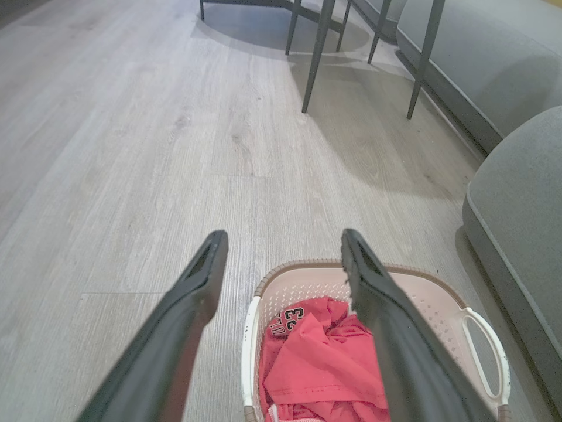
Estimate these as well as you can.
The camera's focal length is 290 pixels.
Question: which is deeper the laundry basket near [441, 305] or the spot at [300, 207]
Answer: The spot at [300, 207].

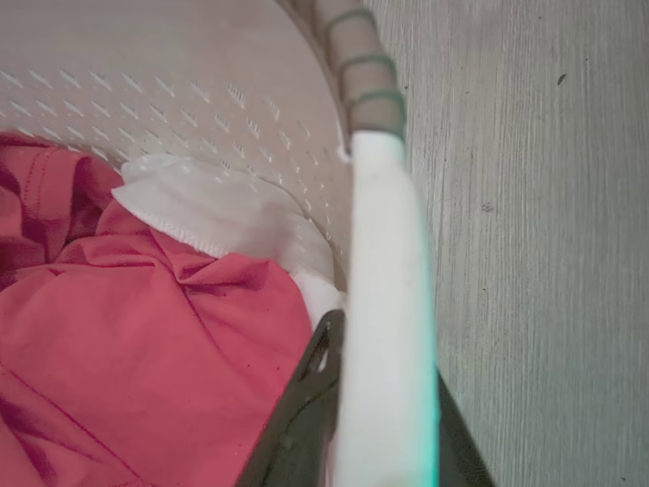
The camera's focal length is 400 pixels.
Question: which is deeper the spot at [210, 243] or the spot at [493, 119]
Answer: The spot at [493, 119].

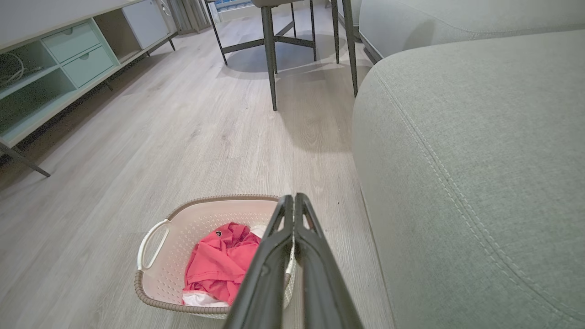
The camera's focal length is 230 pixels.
Question: which is deeper the low pale-green cabinet near [55, 68] or the basket near [206, 214]
Answer: The low pale-green cabinet.

